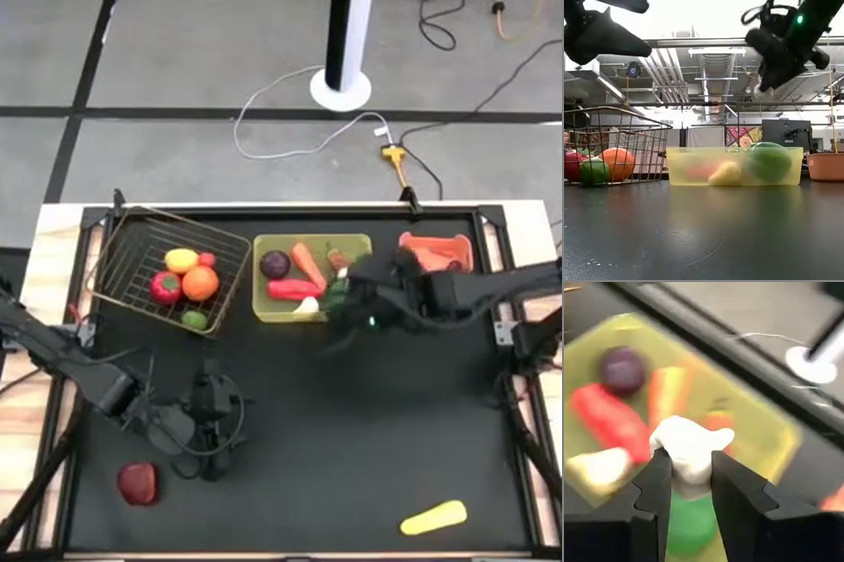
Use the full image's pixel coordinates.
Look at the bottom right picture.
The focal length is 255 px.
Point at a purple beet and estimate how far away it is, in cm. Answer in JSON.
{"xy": [621, 370], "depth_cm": 29.0}
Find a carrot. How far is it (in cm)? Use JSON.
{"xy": [667, 391], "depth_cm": 30.3}
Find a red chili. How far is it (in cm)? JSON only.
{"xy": [608, 415], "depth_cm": 28.1}
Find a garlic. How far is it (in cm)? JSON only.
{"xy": [688, 447], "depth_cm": 10.4}
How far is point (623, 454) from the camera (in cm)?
26.0
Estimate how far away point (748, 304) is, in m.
1.864
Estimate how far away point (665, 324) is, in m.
0.415
